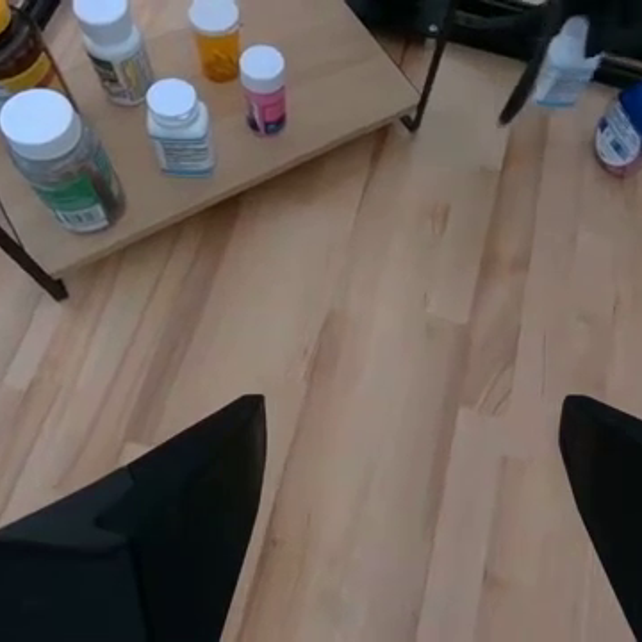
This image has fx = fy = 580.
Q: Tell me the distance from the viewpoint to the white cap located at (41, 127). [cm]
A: about 40.2 cm
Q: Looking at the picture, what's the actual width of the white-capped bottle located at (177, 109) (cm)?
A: about 5.1 cm
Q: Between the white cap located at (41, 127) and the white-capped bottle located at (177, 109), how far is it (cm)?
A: about 10.1 cm
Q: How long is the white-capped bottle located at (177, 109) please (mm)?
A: about 85 mm
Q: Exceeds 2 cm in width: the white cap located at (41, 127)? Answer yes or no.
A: yes
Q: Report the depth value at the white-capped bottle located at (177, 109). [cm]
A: about 45.9 cm
